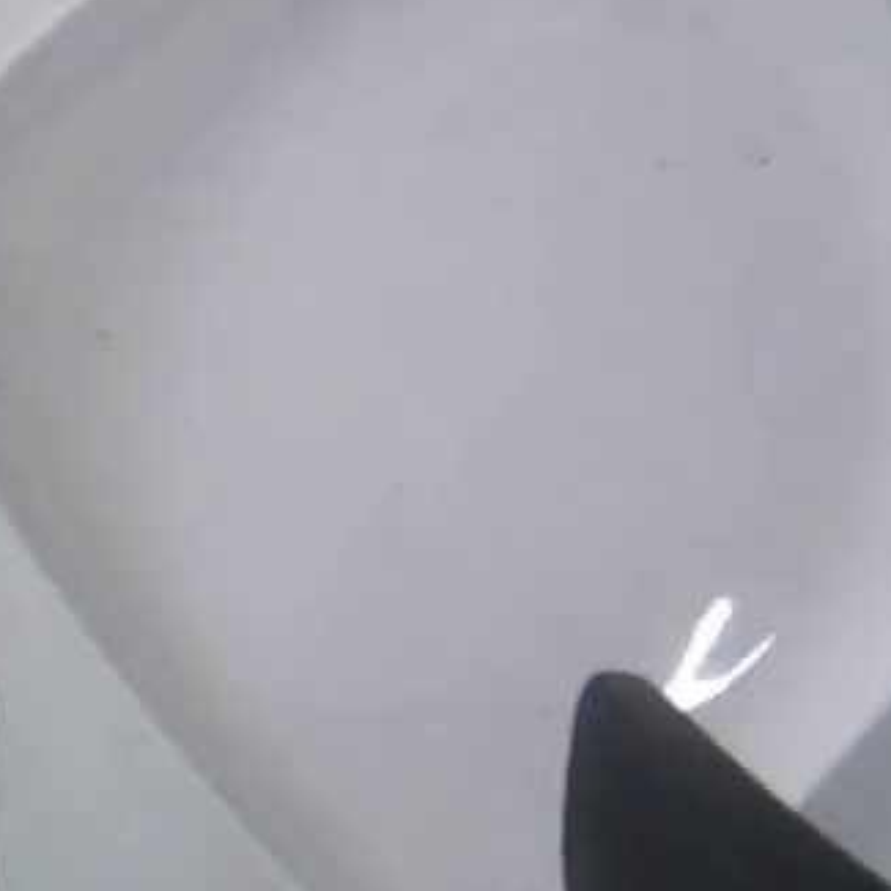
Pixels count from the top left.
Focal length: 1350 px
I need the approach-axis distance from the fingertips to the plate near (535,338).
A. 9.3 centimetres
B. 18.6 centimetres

B

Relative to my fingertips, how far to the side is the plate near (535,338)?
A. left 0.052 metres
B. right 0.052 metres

B

